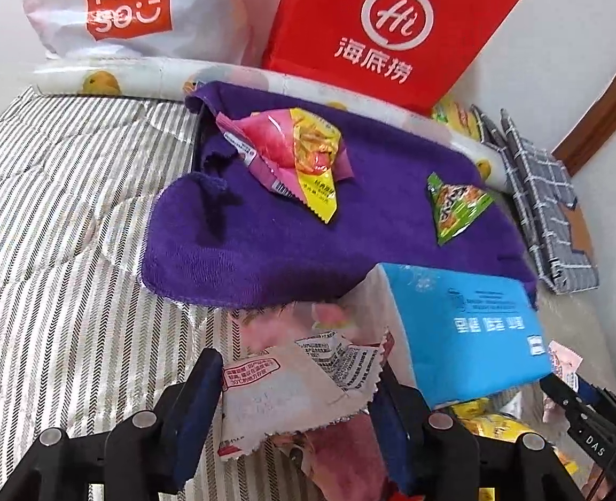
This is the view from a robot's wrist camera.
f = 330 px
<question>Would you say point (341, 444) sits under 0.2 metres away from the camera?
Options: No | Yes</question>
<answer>Yes</answer>
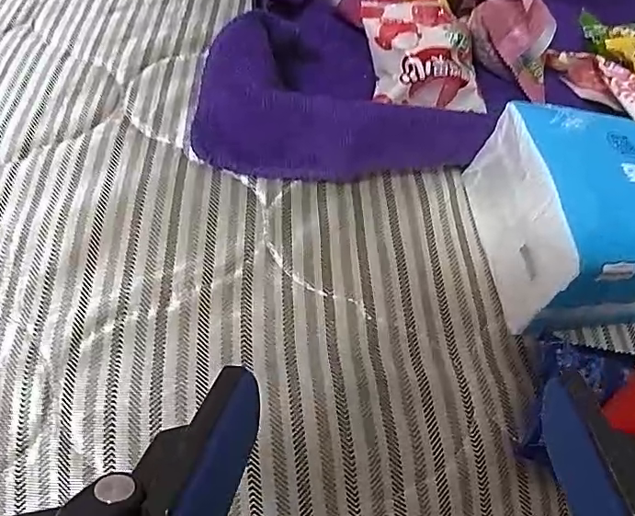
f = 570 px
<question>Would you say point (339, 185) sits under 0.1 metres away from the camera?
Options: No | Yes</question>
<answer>No</answer>
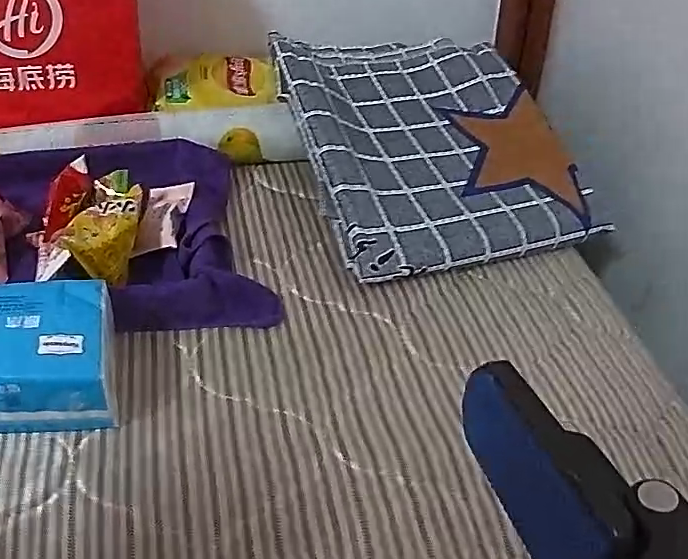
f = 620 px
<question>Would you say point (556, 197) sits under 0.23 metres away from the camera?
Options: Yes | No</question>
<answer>No</answer>
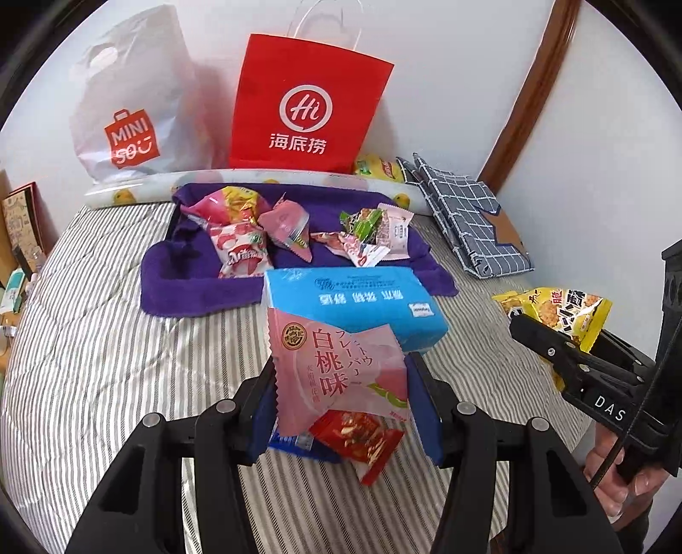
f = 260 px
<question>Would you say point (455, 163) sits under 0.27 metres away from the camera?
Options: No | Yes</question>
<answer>No</answer>
